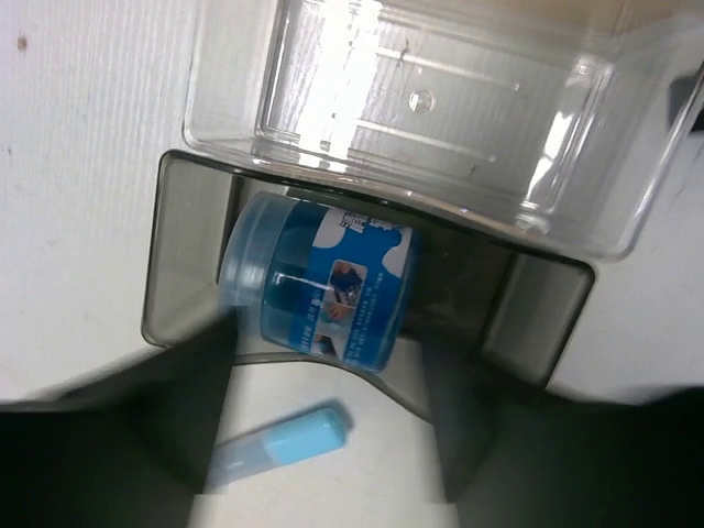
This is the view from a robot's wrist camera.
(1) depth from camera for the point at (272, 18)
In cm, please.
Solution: 19.6 centimeters
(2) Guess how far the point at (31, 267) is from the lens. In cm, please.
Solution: 24.9 centimeters
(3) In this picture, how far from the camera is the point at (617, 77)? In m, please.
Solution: 0.186 meters
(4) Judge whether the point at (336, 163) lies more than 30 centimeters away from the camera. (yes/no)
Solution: no
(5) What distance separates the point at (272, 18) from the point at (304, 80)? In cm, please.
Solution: 3.1 centimeters
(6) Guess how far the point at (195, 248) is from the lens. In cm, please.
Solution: 17.5 centimeters
